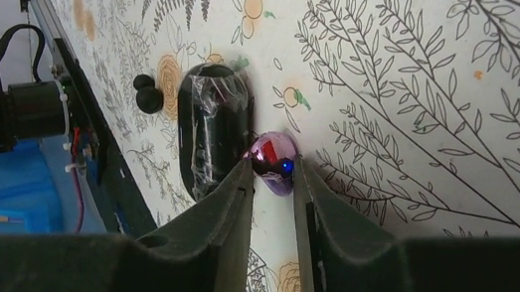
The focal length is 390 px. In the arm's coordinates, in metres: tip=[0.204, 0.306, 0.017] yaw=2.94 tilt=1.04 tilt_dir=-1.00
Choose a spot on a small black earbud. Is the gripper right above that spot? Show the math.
Small black earbud: pixel (149, 98)
Going straight down, the gripper lands at: (276, 168)
Error right in the image ≈ -0.127 m
Error up in the image ≈ 0.011 m
Image right, in the arm's axes = (cos(yaw), sin(yaw)) = (cos(2.94), sin(2.94)) = (-0.980, 0.200)
Image up, in the arm's axes = (-sin(yaw), cos(yaw)) = (-0.200, -0.980)
Move = error right · image right + error up · image up = -0.127 · (-0.980, 0.200) + 0.011 · (-0.200, -0.980) = (0.122, -0.036) m
Goal = tip + move = (0.204, 0.306) + (0.122, -0.036) = (0.326, 0.270) m
Distance to move = √(0.122² + (-0.036)²) = 0.127 m
Lined up (within 0.02 m)? 0.127 ≥ 0.02, so no
